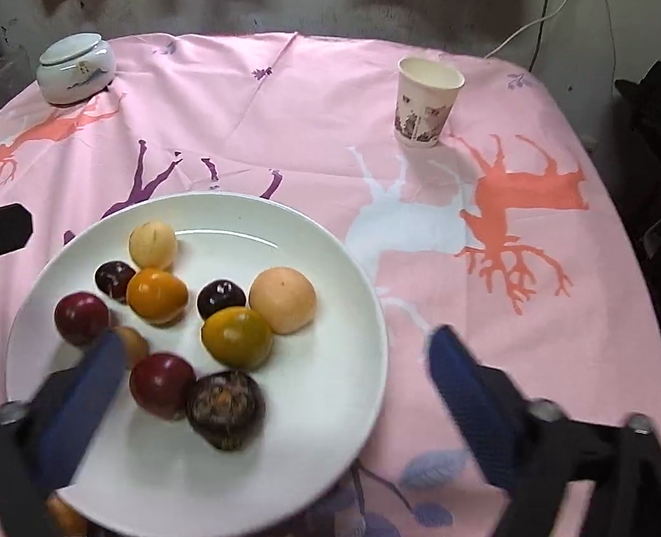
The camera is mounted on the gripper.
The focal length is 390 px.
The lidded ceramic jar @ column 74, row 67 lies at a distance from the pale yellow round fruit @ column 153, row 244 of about 400 millimetres.
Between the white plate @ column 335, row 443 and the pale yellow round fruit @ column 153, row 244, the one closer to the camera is the white plate.
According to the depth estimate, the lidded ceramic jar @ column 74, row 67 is 421 millimetres from the camera.
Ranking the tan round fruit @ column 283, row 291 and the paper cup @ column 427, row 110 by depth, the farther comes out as the paper cup.
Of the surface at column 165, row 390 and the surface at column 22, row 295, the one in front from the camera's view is the surface at column 165, row 390.
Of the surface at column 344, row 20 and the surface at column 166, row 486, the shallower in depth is the surface at column 166, row 486.
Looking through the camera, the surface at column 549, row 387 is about 237 millimetres away.
